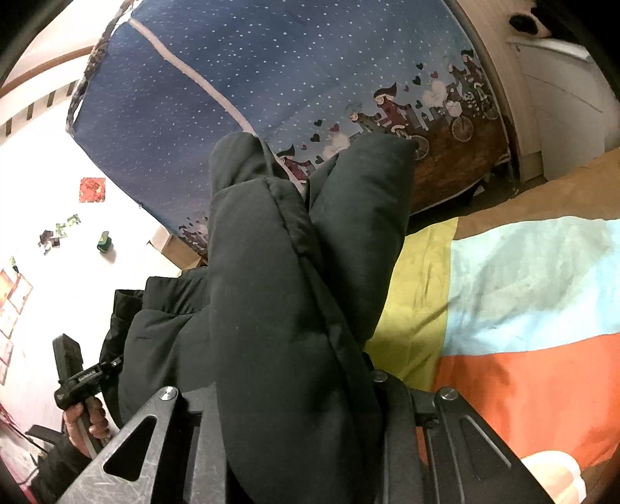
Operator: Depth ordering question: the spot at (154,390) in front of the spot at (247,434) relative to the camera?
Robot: no
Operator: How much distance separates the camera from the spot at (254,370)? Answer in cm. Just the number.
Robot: 6.4
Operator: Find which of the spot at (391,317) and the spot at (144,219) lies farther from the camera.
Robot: spot at (144,219)
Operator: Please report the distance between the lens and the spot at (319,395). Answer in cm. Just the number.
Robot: 6.1
